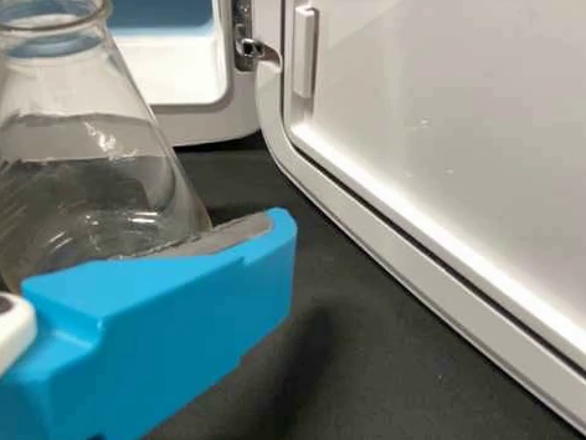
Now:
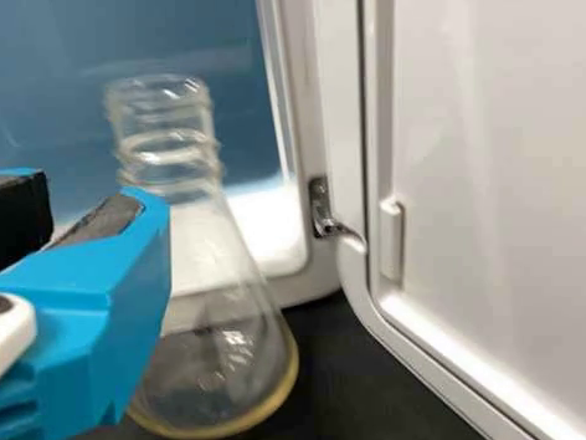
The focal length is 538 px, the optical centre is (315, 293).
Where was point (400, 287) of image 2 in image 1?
[311, 109]
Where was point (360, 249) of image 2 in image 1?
[276, 68]
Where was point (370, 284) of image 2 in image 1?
[283, 108]
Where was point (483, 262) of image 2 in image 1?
[381, 61]
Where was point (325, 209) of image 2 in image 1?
[247, 30]
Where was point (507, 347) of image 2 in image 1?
[394, 151]
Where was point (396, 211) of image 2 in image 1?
[310, 14]
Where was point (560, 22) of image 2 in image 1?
out of view
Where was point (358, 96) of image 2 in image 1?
out of view
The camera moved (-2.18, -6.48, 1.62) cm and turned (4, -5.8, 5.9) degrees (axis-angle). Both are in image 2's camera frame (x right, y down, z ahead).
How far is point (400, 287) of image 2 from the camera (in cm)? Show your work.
In image 1: (311, 109)
Lens distortion: small
Without the rotation = (311, 109) rotated by (-4, 5.8, -5.9) degrees = (348, 148)
Disparity in y = 148 - 287 = -139 px
Pixels from centre = 148 - 293 = -145 px
Depth = (focal length * move down - pixels from centre * move ahead) / disparity = (538 * (-6.48) - (-145) * 1.62) / (-139) = (-3486.24 - (-234.9)) / (-139) = -3251.34 / (-139) = 23.4 cm
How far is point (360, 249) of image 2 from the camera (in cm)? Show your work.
In image 1: (276, 68)
Lens distortion: small
Without the rotation = (276, 68) rotated by (-4, 5.8, -5.9) degrees = (310, 114)
Disparity in y = 114 - 249 = -135 px
Pixels from centre = 114 - 293 = -179 px
Depth = (focal length * move down - pixels from centre * move ahead) / disparity = (538 * (-6.48) - (-179) * 1.62) / (-135) = (-3486.24 - (-289.98)) / (-135) = -3196.26 / (-135) = 23.7 cm
